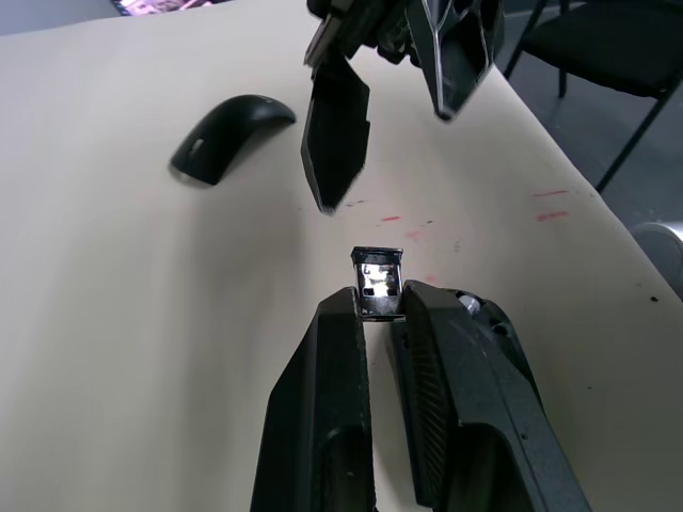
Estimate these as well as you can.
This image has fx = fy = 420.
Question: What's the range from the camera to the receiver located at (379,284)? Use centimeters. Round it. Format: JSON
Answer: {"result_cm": 10}

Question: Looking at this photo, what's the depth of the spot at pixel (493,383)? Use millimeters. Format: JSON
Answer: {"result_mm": 65}

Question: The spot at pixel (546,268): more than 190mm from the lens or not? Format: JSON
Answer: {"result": true}

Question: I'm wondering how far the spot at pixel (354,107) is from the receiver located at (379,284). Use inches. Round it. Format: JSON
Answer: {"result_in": 4}

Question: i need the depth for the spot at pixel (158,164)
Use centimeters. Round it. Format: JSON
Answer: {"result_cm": 35}

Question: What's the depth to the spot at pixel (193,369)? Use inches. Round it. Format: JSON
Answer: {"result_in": 9}

